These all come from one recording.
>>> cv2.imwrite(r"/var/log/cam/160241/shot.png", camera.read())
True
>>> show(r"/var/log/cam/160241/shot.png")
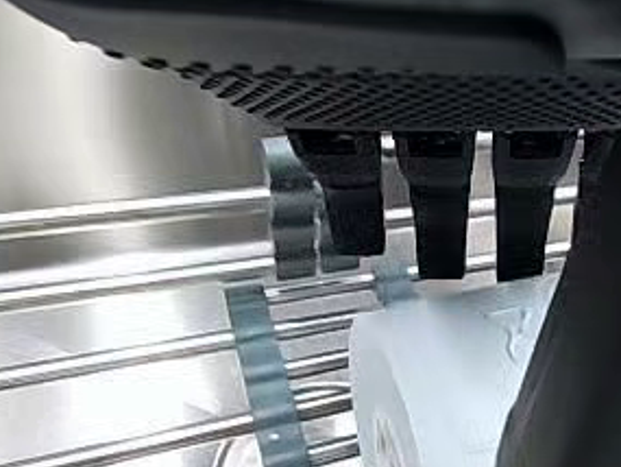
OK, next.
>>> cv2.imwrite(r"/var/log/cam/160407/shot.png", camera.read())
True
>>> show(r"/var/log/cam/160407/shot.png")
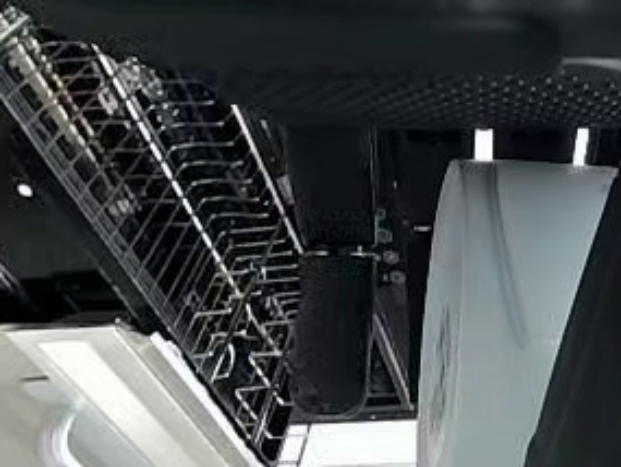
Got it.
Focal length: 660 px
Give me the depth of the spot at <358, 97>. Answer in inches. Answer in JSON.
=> {"estimate_in": 3.2}
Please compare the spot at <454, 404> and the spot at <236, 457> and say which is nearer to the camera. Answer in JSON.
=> {"estimate": "spot at <454, 404>"}
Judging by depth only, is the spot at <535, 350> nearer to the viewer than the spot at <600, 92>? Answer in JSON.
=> {"estimate": false}
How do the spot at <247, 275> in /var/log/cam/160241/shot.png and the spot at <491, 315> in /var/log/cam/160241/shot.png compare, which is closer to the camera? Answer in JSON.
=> {"estimate": "spot at <491, 315> in /var/log/cam/160241/shot.png"}
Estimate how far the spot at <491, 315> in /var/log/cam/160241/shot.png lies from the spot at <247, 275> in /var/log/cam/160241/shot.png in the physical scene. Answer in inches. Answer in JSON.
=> {"estimate_in": 5.8}
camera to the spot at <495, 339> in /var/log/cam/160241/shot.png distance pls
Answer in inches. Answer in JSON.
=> {"estimate_in": 5.5}
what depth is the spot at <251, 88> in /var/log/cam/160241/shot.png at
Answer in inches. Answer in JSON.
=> {"estimate_in": 3.5}
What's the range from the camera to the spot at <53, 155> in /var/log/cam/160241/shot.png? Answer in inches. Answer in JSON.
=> {"estimate_in": 14.5}
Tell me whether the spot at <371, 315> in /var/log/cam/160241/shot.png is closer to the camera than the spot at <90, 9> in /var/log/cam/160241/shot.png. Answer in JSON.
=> {"estimate": false}
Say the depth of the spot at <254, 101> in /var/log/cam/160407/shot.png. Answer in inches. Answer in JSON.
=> {"estimate_in": 3.3}
